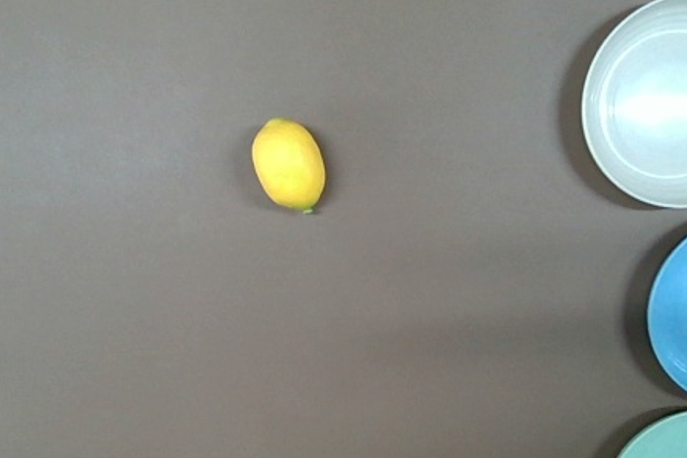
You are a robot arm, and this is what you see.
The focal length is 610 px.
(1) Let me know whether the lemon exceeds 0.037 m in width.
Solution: yep
